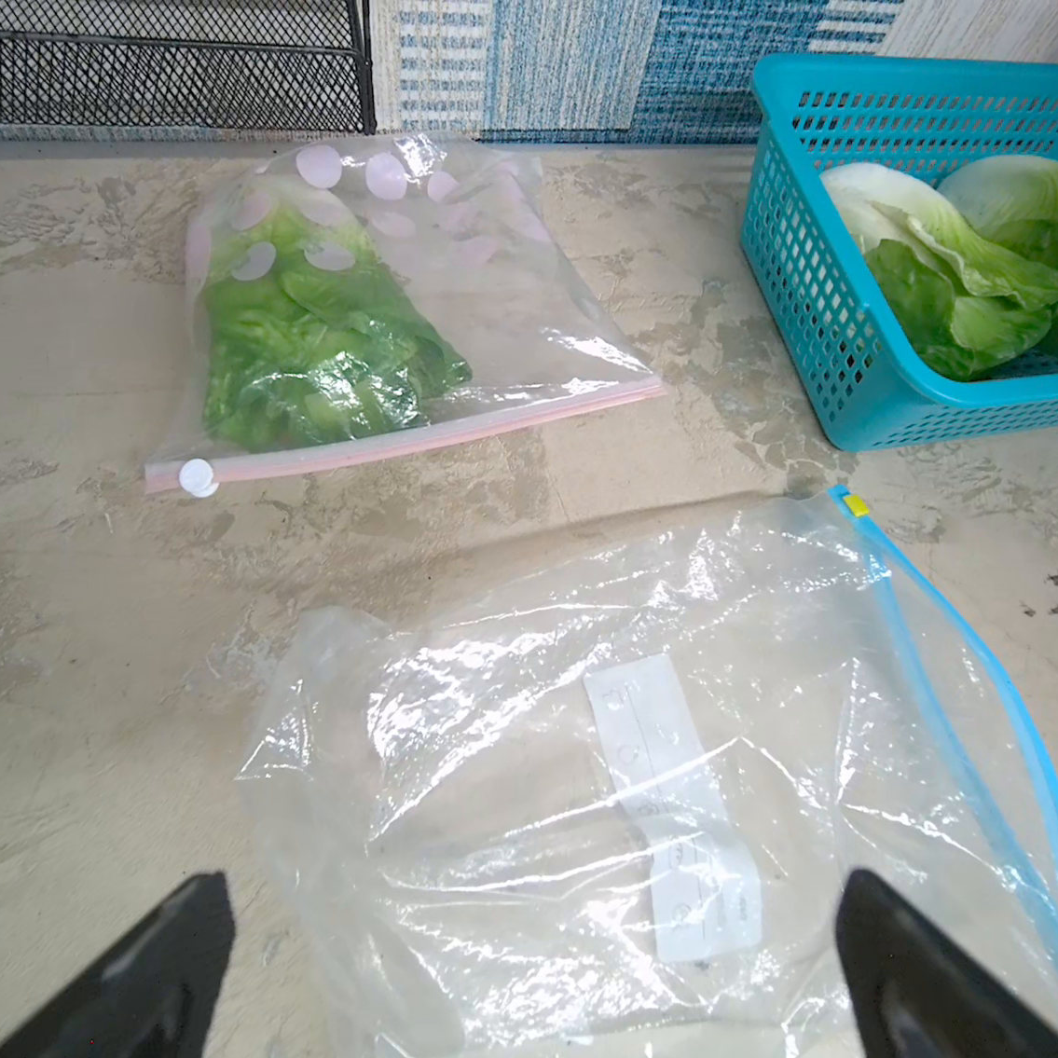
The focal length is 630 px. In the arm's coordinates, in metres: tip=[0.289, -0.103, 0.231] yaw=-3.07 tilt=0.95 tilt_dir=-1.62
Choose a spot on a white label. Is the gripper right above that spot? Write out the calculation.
White label: at (675, 805)
Spot straight below the gripper: (460, 888)
Offset right in the picture ≈ 0.105 m
Offset up in the picture ≈ 0.035 m
Picture right, in the arm's axes = (cos(yaw), sin(yaw)) = (cos(-3.07), sin(-3.07)) = (-0.997, -0.072)
Picture up, in the arm's axes = (-sin(yaw), cos(yaw)) = (0.072, -0.997)
Move = offset right × picture right + offset up × picture up = 0.105 × (-0.997, -0.072) + 0.035 × (0.072, -0.997) = (-0.102, -0.042) m
Target = tip + move = (0.289, -0.103) + (-0.102, -0.042) = (0.187, -0.145) m
Distance to move = √((-0.102)² + (-0.042)²) = 0.110 m
Lined up (within 0.02 m)? 0.110 ≥ 0.02, so no
